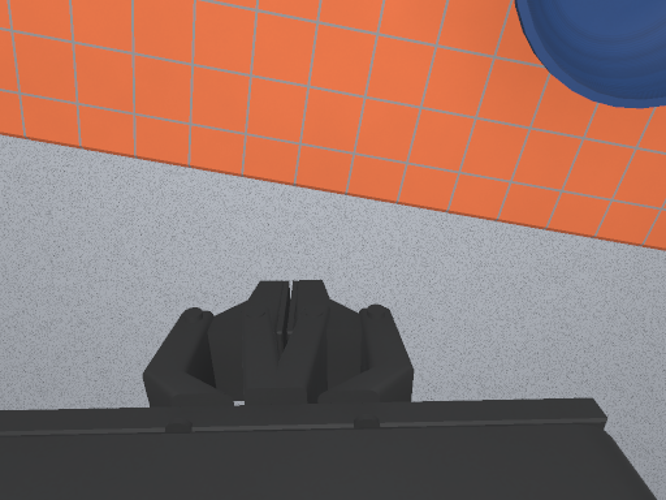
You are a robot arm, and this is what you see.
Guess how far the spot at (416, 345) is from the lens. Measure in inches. around 40.2 inches
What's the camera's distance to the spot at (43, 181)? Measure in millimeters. around 869 millimeters
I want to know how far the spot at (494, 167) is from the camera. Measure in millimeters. around 196 millimeters
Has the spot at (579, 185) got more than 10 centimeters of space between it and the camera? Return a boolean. true
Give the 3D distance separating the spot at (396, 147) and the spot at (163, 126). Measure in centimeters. around 10.2 centimeters
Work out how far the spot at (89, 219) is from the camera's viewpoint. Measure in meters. around 0.901 meters
